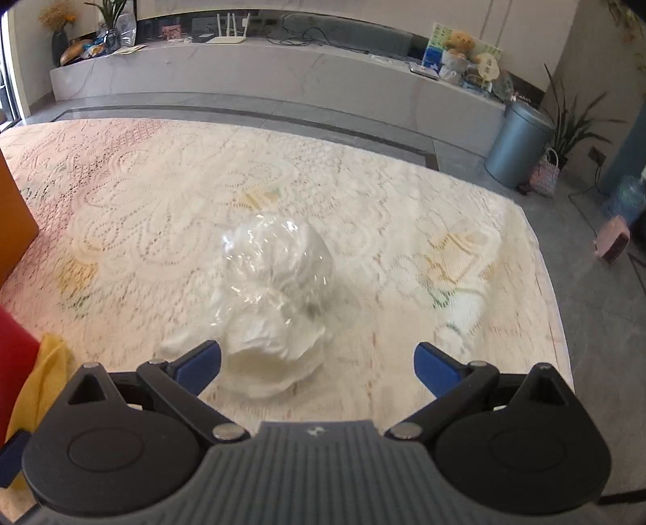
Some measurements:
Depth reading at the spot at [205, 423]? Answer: 5.8 centimeters.
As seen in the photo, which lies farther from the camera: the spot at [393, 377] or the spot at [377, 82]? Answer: The spot at [377, 82].
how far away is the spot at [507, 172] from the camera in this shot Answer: 115.9 centimeters.
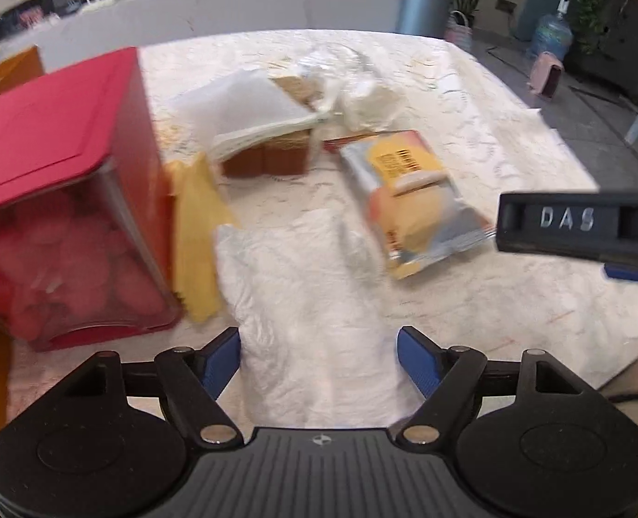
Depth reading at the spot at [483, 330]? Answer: 20.0 centimeters.
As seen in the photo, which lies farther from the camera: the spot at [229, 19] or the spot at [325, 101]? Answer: The spot at [229, 19].
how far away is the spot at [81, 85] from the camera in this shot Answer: 11.8 centimeters.
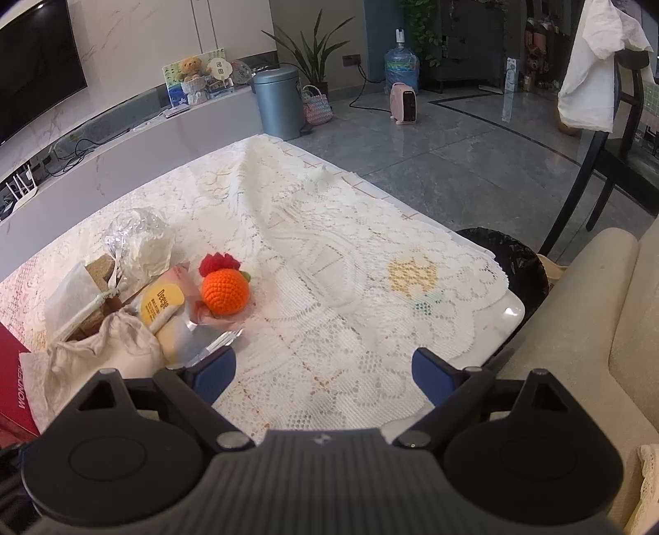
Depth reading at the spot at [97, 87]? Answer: 107.9 centimeters.
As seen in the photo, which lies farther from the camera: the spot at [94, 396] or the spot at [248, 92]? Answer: The spot at [248, 92].
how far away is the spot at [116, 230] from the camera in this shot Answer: 29.8 centimeters.
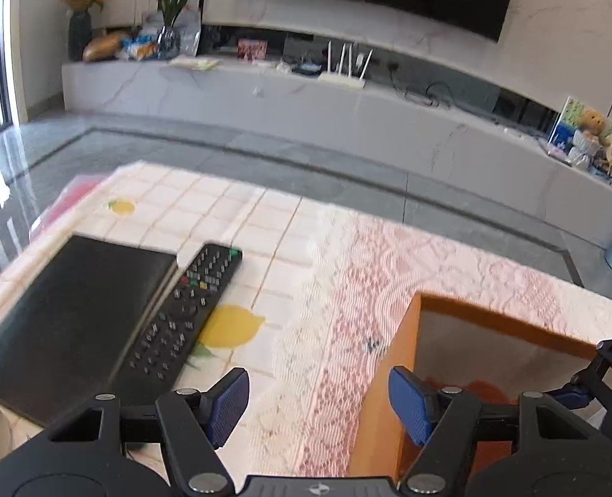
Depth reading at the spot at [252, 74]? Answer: 147.4 centimeters.
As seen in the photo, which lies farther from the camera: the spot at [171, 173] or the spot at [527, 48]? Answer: The spot at [527, 48].
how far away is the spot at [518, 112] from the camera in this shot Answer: 146.4 centimeters.
